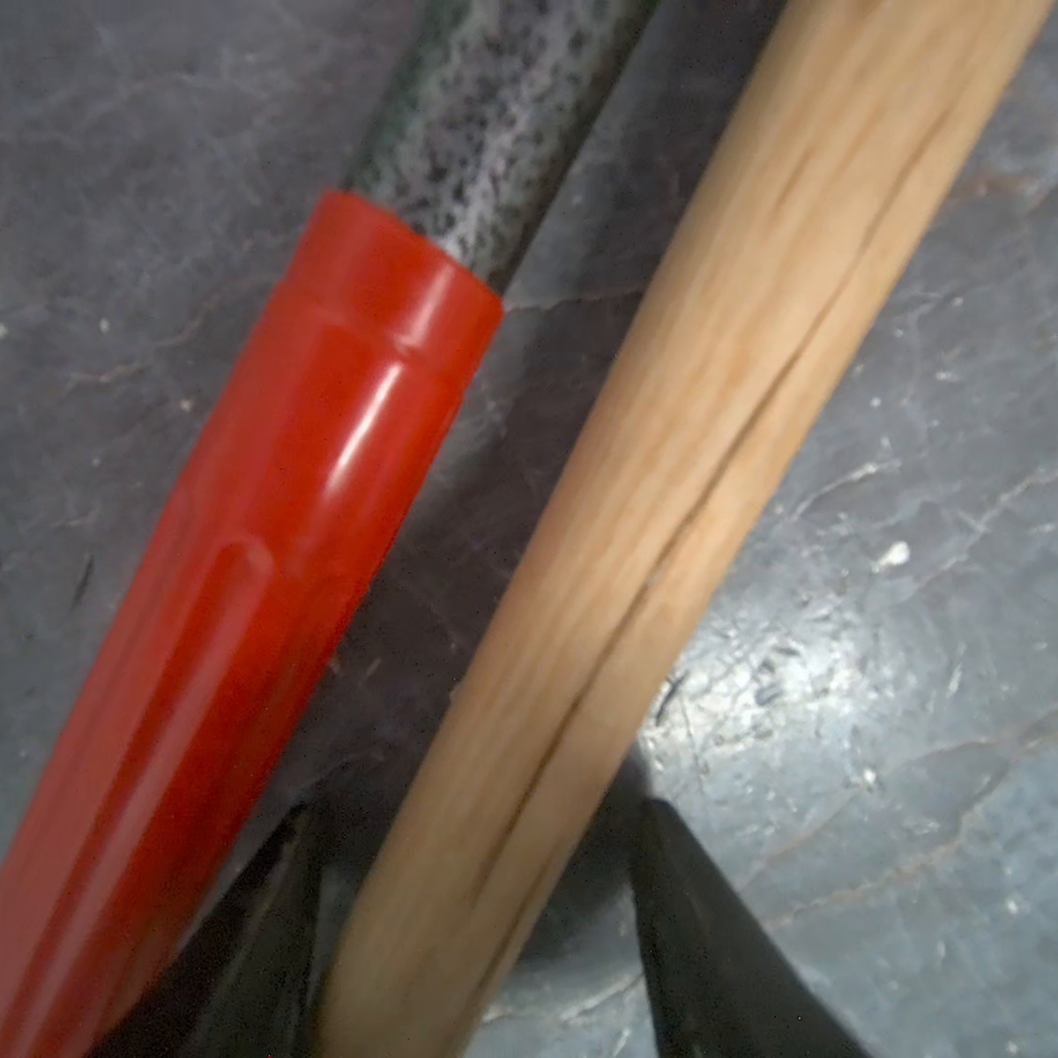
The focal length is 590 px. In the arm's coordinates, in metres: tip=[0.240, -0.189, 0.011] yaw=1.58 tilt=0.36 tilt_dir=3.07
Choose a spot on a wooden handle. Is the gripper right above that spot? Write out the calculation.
Wooden handle: pixel (877, 82)
Spot straight below the gripper: (475, 850)
Gap right in the picture ~ 0.041 m
Gap up in the picture ~ 0.095 m
Picture right, in the arm's axes = (cos(yaw), sin(yaw)) = (cos(1.58), sin(1.58)) = (-0.009, 1.000)
Picture up, in the arm's axes = (-sin(yaw), cos(yaw)) = (-1.000, -0.009)
Move = gap right * picture right + gap up * picture up = 0.041 * (-0.009, 1.000) + 0.095 * (-1.000, -0.009) = (-0.095, 0.040) m
New position = tip + move = (0.240, -0.189) + (-0.095, 0.040) = (0.145, -0.149) m
Distance to move = sqrt((-0.095)**2 + 0.040**2) = 0.103 m
Lined up (within 0.02 m)? 0.103 >= 0.02, so no
